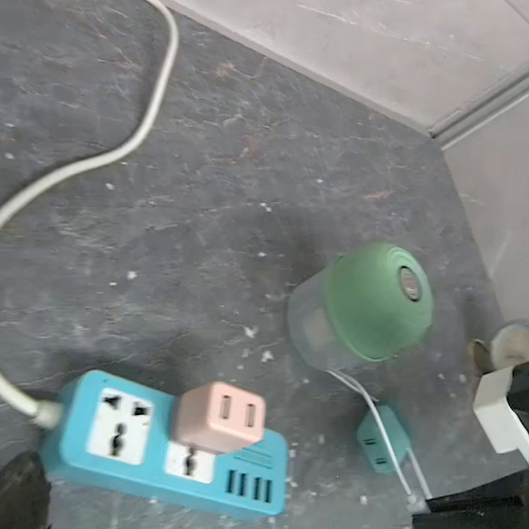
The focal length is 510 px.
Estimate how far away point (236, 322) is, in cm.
42.4
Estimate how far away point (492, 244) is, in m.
0.88
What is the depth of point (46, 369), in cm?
30.8
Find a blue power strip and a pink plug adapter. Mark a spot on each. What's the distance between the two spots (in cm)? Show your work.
Blue power strip: at (111, 447), depth ≈ 28.5 cm
Pink plug adapter: at (217, 412), depth ≈ 29.1 cm
Difference across the image ≈ 6.1 cm
Depth difference = 29.1 - 28.5 = 0.6 cm
Distance = √(difference across the image² + depth difference²) = √(6.1² + 0.6²) = 6.1 cm
